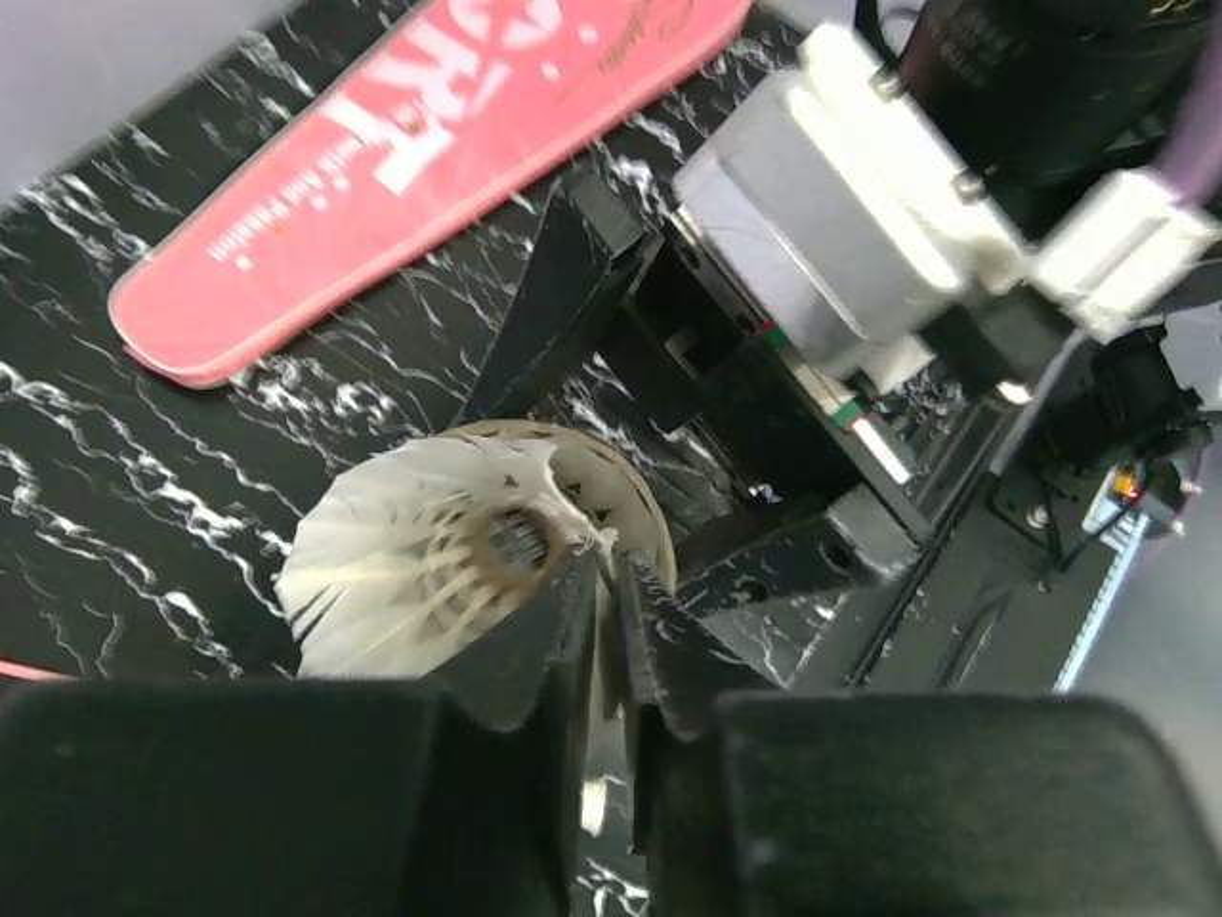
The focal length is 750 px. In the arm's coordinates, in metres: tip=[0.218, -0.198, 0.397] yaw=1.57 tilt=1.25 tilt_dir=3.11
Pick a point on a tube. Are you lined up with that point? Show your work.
Tube: pixel (1190, 157)
Going straight down, the gripper lands at: (555, 705)
Error right in the image ≈ 0.072 m
Error up in the image ≈ 0.039 m
Image right, in the arm's axes = (cos(yaw), sin(yaw)) = (cos(1.57), sin(1.57)) = (0.001, 1.000)
Image up, in the arm's axes = (-sin(yaw), cos(yaw)) = (-1.000, 0.001)
Move = error right * image right + error up * image up = 0.072 * (0.001, 1.000) + 0.039 * (-1.000, 0.001) = (-0.039, 0.072) m
Goal = tip + move = (0.218, -0.198) + (-0.039, 0.072) = (0.179, -0.126) m
Length of the move = sqrt((-0.039)^2 + 0.072^2) = 0.082 m
Lined up (within 0.02 m)? 0.082 >= 0.02, so no
